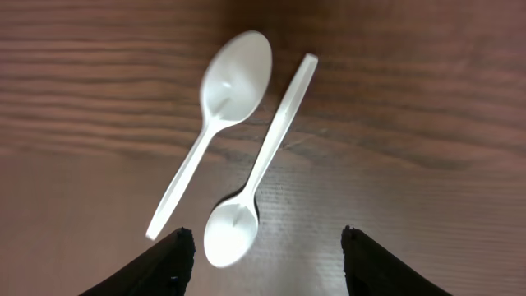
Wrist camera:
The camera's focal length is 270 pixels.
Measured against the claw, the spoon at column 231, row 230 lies left.
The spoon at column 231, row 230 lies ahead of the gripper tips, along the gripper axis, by 8.1cm.
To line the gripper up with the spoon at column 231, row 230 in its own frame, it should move 2.4cm left and 7.0cm down.
